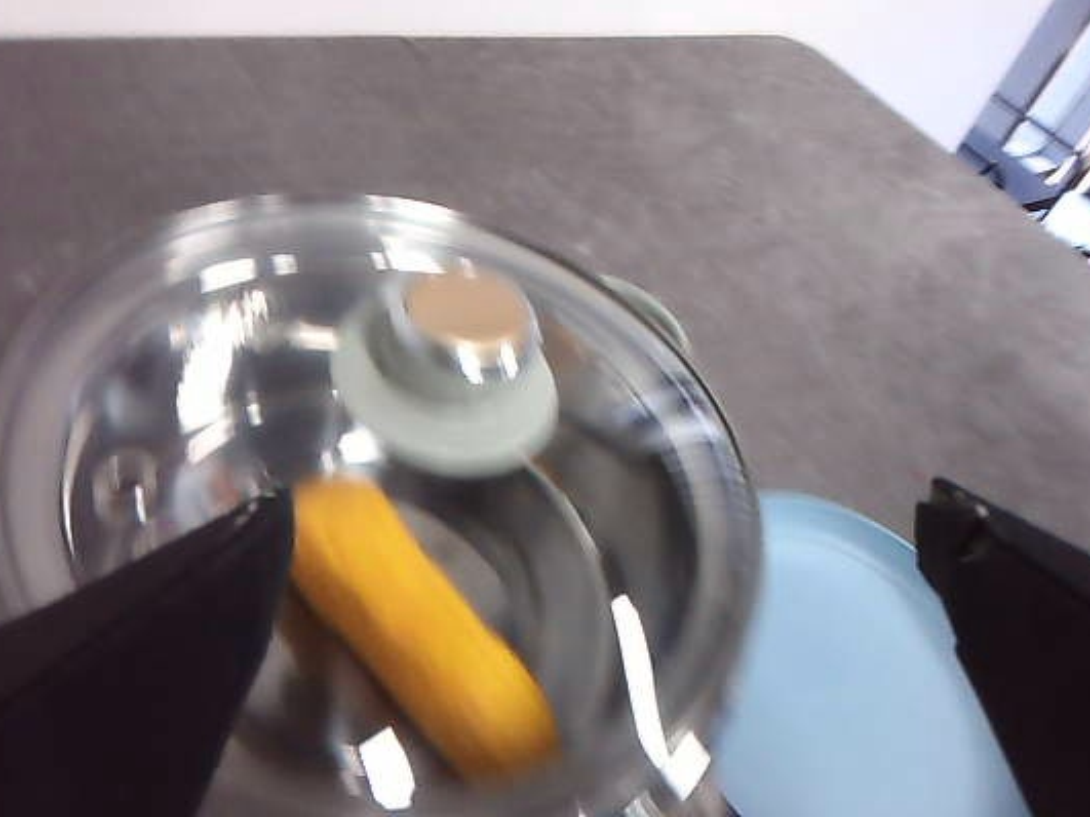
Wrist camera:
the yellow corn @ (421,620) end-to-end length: 13 cm.
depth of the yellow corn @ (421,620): 31 cm.
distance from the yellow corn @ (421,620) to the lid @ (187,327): 13 cm.
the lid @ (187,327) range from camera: 33 cm.
